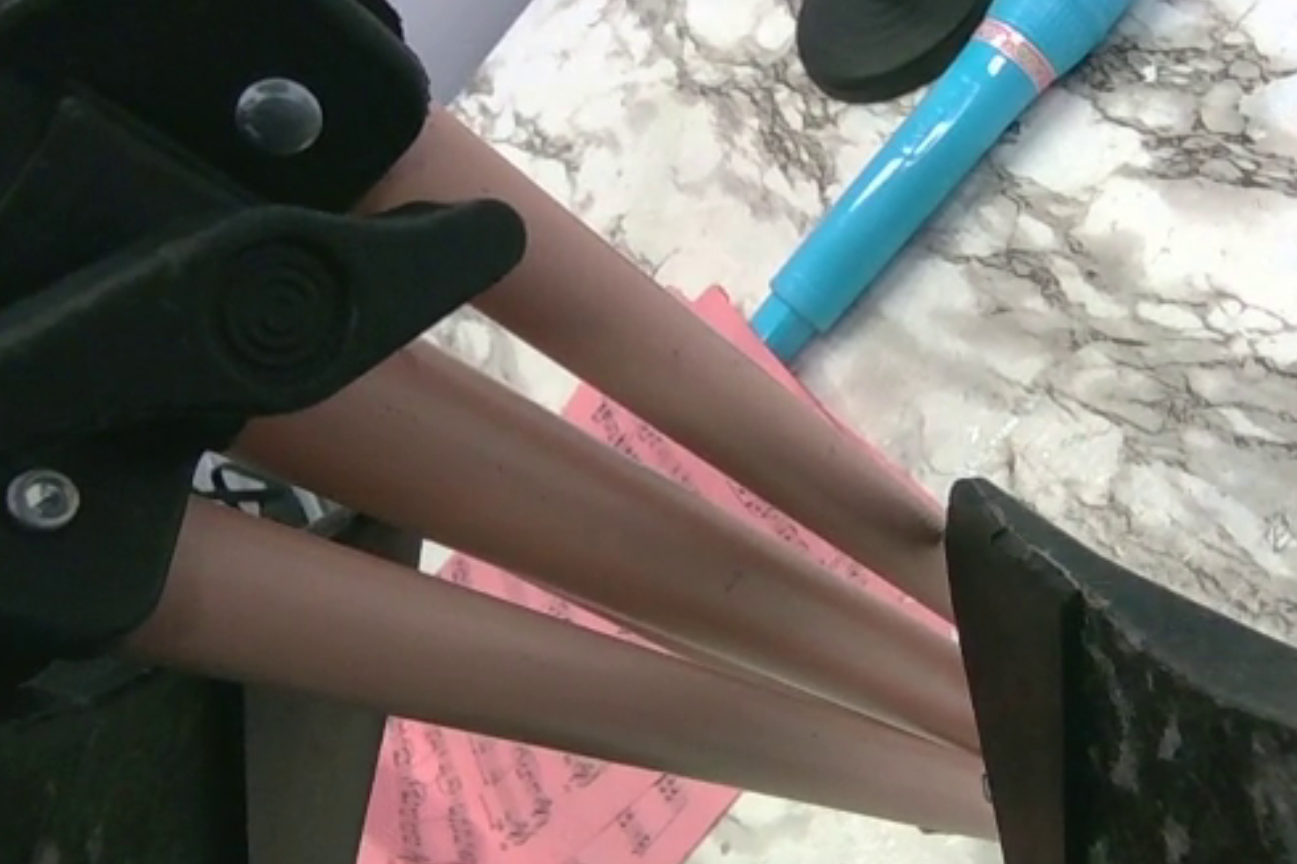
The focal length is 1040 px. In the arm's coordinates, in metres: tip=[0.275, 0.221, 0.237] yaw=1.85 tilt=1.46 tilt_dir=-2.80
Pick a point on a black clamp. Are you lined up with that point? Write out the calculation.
Black clamp: pixel (136, 133)
Spot straight below the gripper: (1130, 771)
Error right in the picture ≈ 0.013 m (measured parallel to the ground, though from here the point appears left of the landing spot)
Error up in the picture ≈ -0.009 m (measured parallel to the ground, though from here the point appears above the landing spot)
Picture right, in the arm's axes = (cos(yaw), sin(yaw)) = (cos(1.85), sin(1.85)) = (-0.276, 0.961)
Picture up, in the arm's axes = (-sin(yaw), cos(yaw)) = (-0.961, -0.276)
Move = error right * picture right + error up * picture up = 0.013 * (-0.276, 0.961) + (-0.009) * (-0.961, -0.276) = (0.005, 0.015) m
Target = tip + move = (0.275, 0.221) + (0.005, 0.015) = (0.280, 0.236) m
Length of the move = sqrt(0.005^2 + 0.015^2) = 0.016 m
Lined up (within 0.02 m)? 0.016 < 0.02, so yes
